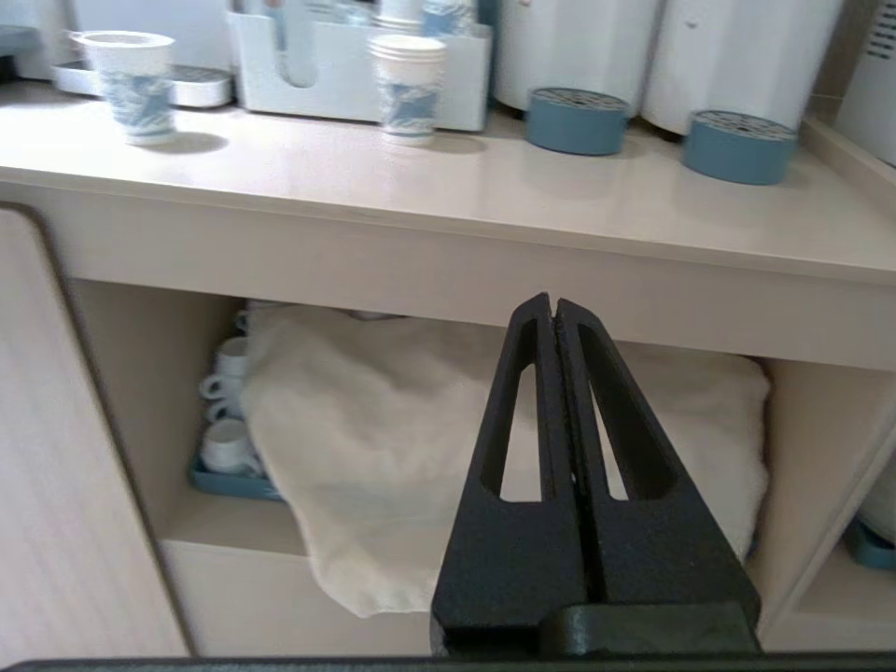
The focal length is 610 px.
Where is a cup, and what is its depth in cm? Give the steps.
Position in the image: (407, 57)
Opposite edges: (379, 90), (440, 90)
Apparent size = 440 − 379 = 61 px
Actual size ≈ 6.2 cm
Distance from the camera = focal length × actual size / apparent size = 610 × 6.2 / 61 = 62.0 cm
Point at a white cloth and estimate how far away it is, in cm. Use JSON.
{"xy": [365, 390], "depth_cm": 81.5}
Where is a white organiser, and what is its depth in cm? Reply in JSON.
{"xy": [340, 96], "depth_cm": 69.7}
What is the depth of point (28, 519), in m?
0.762
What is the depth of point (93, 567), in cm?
81.5
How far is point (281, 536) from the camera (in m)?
0.824
